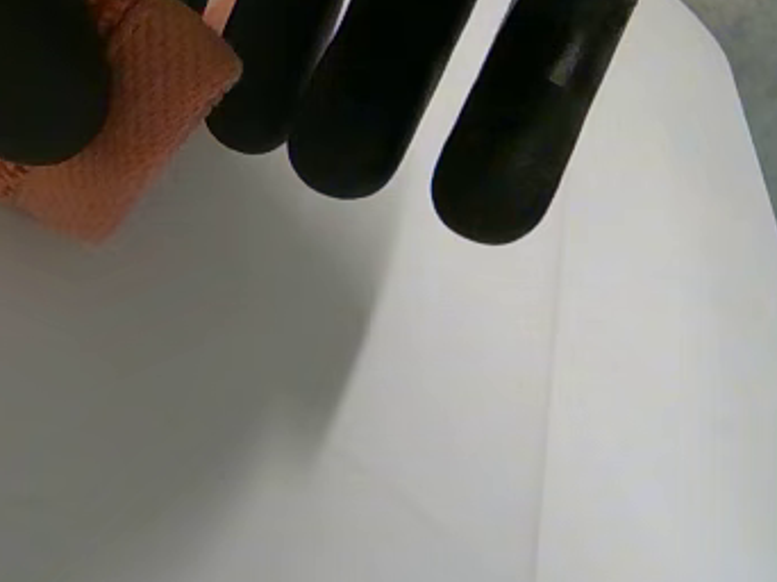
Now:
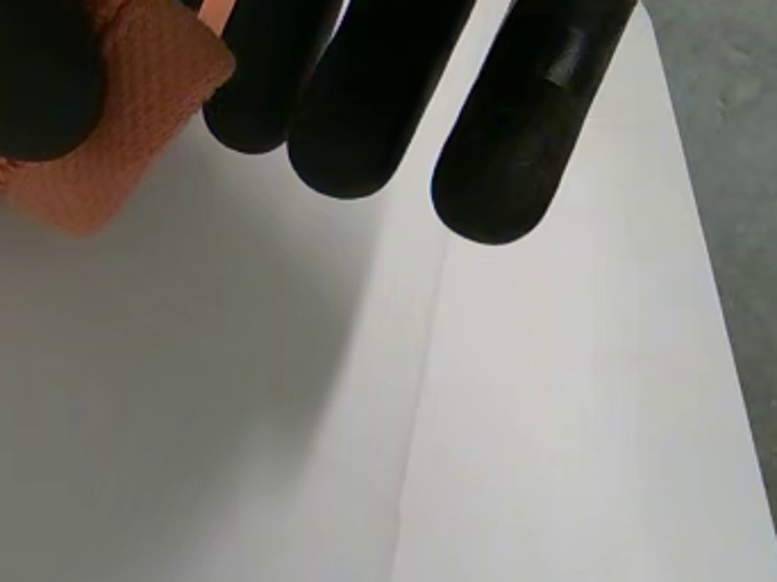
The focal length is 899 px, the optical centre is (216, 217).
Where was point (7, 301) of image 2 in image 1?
[148, 378]
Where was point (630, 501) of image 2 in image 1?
out of view
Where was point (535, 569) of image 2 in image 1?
out of view
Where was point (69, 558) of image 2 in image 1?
out of view
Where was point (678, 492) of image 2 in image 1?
out of view
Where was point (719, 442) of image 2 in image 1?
out of view
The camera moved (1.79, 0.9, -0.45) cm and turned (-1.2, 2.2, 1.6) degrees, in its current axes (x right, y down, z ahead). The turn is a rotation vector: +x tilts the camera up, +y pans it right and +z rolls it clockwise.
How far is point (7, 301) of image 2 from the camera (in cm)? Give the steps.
Same point in image 1: (148, 378)
Lens distortion: small
With the camera's turn undone = (148, 378) rotated by (1.2, -2.2, -1.6) degrees = (118, 361)
Disparity in x = 118 − 7 = 111 px
Pixels from centre = 118 − 216 = -98 px
Depth = (focal length × move right − pixels from centre × move ahead) / disparity = (899 × 1.79 − (-98) × (-0.45)) / 111 = (1609.21 − 44.1) / 111 = 1565.11 / 111 = 14.1 cm
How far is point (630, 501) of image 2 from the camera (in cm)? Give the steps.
Same point in image 1: out of view, so can't triangulate
Depth ≈ 21.9 cm
